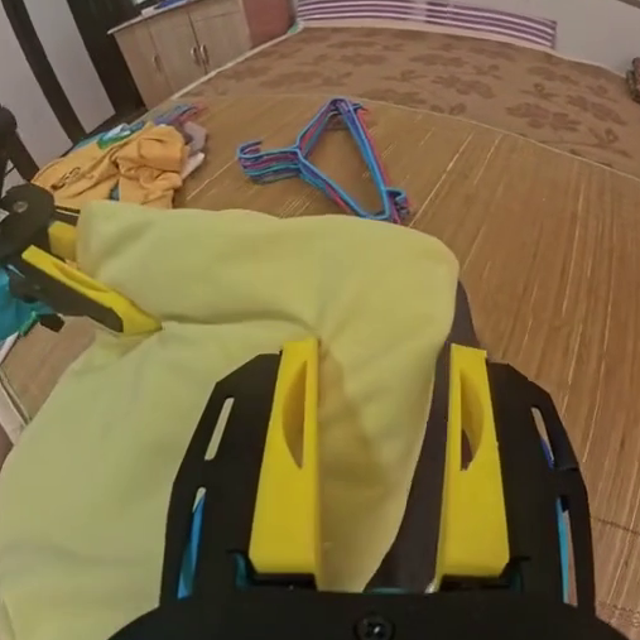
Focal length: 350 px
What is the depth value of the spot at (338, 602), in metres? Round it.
~0.04 metres
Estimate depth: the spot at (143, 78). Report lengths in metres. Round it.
~1.89 metres
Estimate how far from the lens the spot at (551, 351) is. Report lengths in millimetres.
~378 millimetres
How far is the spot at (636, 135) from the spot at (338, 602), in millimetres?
~1179 millimetres
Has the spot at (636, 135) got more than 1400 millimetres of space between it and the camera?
No
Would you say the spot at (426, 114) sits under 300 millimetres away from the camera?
No
